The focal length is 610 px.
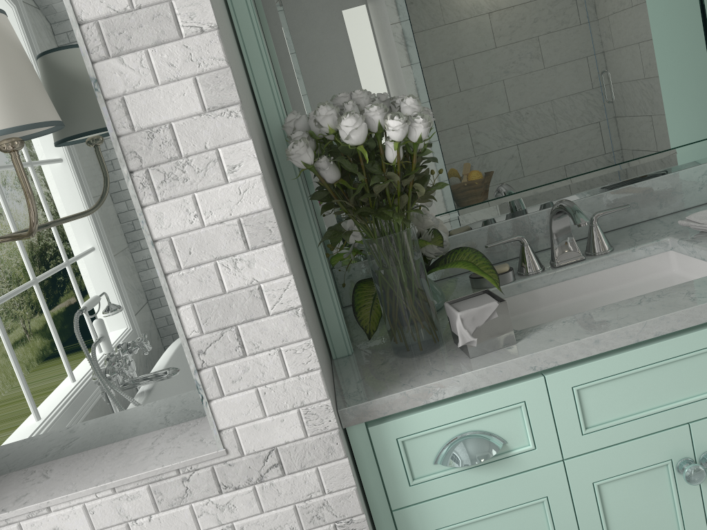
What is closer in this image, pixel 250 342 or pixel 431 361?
pixel 250 342

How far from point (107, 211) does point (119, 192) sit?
0.05m

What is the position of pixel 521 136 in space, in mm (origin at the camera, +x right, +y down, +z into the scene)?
(541, -331, 1968)

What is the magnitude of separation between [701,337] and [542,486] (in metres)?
0.49

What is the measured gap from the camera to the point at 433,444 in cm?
135

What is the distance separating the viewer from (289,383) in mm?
1214

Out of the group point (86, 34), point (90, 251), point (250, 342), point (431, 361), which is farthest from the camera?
point (431, 361)

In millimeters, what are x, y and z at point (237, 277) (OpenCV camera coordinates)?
(-221, 72, 1168)

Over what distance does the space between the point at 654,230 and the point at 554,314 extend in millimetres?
463

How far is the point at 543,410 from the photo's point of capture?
1352mm

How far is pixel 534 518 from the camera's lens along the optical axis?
140 cm

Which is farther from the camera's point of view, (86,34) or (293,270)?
(293,270)

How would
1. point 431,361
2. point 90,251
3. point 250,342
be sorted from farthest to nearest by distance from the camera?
point 431,361
point 90,251
point 250,342

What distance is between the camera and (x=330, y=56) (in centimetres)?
188

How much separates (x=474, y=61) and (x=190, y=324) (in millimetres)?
1243

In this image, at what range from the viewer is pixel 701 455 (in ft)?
4.60

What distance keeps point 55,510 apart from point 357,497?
61 cm

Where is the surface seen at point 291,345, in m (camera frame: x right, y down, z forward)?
(-0.12, 0.21, 1.20)

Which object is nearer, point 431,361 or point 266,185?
point 266,185

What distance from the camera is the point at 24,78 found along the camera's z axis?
1.02m

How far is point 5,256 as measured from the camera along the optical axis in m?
1.31

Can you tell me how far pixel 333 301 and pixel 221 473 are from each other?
504mm

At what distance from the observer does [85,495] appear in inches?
47.9
